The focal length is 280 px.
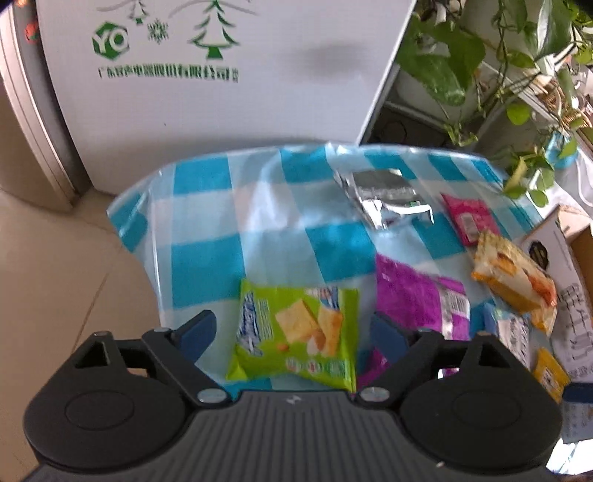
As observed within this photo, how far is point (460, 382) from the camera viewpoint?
0.06 m

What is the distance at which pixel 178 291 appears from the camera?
0.18m

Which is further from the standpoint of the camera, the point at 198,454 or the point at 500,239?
the point at 500,239

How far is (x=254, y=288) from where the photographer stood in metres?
0.18

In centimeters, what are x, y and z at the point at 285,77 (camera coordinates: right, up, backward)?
(-0.8, 18.4, -25.6)

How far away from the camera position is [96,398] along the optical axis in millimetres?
47

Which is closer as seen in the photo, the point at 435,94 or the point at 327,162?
the point at 435,94

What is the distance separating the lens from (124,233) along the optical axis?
0.871 ft

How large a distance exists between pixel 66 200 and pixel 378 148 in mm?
639

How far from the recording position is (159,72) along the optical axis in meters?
0.26

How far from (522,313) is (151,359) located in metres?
0.32

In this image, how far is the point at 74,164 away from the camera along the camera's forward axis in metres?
0.45

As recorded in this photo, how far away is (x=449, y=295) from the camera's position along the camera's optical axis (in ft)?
0.60

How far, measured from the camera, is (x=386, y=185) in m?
0.24

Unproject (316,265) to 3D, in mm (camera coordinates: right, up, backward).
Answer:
(18, -12, -213)

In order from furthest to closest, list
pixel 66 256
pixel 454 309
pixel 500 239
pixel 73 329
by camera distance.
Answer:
pixel 66 256
pixel 73 329
pixel 500 239
pixel 454 309

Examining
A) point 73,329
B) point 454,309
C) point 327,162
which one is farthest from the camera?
point 73,329

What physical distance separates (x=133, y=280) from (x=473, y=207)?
0.56 meters

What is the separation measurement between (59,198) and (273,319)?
0.60 metres

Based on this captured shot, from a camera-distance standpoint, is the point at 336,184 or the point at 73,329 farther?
the point at 73,329

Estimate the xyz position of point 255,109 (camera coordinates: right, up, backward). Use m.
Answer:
(-0.045, 0.166, -0.297)

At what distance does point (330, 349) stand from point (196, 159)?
22.7cm

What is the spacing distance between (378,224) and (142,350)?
208 mm
